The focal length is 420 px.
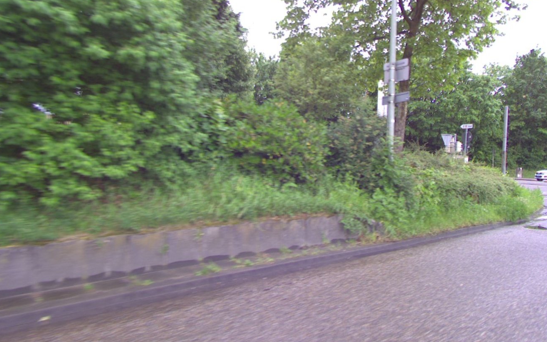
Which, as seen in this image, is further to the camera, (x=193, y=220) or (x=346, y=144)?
(x=346, y=144)

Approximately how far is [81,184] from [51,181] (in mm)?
344

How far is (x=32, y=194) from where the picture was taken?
534cm

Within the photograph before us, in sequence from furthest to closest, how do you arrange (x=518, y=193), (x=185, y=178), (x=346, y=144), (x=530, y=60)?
(x=530, y=60) > (x=518, y=193) > (x=346, y=144) > (x=185, y=178)

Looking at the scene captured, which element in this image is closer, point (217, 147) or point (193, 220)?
point (193, 220)

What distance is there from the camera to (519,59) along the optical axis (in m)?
53.7

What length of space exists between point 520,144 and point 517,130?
1.97 metres

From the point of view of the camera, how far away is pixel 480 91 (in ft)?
149

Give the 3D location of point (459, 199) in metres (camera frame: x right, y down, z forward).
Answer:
(4.85, 0.71, 10.82)

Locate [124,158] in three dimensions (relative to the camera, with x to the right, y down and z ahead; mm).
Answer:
(-2006, -167, 5643)

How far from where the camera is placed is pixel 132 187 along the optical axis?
20.6 feet

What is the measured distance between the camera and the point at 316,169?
8.42 metres

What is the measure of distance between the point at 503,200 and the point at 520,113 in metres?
45.8

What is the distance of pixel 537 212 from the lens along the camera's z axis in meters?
13.2

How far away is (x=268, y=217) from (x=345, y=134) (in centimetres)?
358

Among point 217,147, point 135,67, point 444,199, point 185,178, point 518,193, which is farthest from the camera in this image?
point 518,193

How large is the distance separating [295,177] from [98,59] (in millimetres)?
4131

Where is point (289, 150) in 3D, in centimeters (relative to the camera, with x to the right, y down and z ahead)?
(28, -36, 756)

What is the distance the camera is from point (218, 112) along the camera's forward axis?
7.61 meters

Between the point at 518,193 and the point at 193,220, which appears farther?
the point at 518,193

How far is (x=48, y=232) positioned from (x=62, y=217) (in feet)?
1.04

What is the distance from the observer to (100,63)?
5.85 m

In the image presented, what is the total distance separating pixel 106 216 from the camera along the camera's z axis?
527 cm
